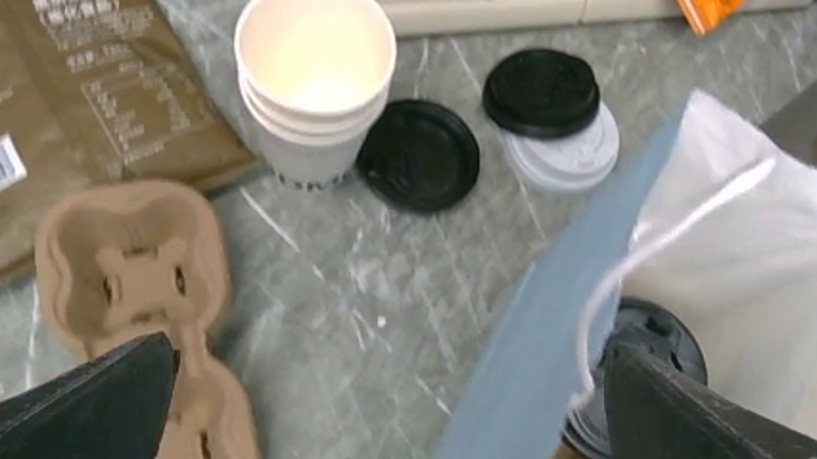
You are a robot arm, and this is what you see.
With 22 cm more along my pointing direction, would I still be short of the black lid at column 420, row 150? yep
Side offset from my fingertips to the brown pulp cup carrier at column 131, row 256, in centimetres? 17.9 cm left
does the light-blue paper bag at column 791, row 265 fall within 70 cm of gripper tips yep
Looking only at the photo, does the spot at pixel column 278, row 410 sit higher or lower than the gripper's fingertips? lower
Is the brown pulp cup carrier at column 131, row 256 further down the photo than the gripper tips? nope
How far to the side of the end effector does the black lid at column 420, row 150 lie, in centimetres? 0.5 cm right
